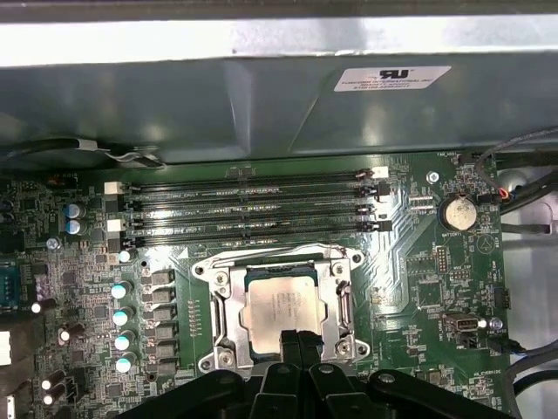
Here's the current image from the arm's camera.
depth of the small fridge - Not found
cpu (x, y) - (x=283, y=307)
